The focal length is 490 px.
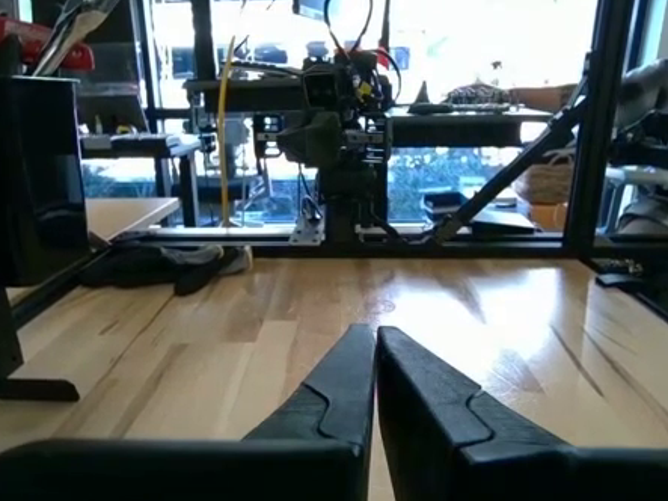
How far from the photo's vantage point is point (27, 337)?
1.701 ft

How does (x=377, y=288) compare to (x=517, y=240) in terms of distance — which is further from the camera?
(x=517, y=240)

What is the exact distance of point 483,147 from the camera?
3.348 ft

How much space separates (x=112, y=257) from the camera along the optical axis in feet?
2.317

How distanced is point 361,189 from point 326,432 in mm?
692

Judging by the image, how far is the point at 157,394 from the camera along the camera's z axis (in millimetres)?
416

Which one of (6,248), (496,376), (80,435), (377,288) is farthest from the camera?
(377,288)

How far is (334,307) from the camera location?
1.956ft

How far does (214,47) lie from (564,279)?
0.896 metres

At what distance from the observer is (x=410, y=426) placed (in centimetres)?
7.4

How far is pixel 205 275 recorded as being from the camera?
26.26 inches

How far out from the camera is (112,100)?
2299 millimetres

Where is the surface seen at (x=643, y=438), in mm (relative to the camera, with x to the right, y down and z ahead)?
(231, 141, 366)

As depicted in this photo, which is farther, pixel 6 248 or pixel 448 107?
pixel 448 107

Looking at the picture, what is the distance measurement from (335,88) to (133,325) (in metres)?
0.364

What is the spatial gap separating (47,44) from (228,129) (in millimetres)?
793

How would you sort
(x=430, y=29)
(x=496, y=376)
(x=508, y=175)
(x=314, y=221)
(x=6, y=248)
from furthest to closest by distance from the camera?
(x=430, y=29)
(x=314, y=221)
(x=508, y=175)
(x=496, y=376)
(x=6, y=248)

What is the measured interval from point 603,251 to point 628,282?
117 mm

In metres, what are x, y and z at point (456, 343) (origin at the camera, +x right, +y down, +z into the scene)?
(0.126, 0.096, 0.508)

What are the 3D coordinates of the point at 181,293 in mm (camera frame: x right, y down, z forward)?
(-201, 57, 632)

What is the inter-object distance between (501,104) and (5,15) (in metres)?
0.931

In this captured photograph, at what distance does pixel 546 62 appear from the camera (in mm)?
3649

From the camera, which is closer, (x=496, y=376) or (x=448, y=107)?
(x=496, y=376)
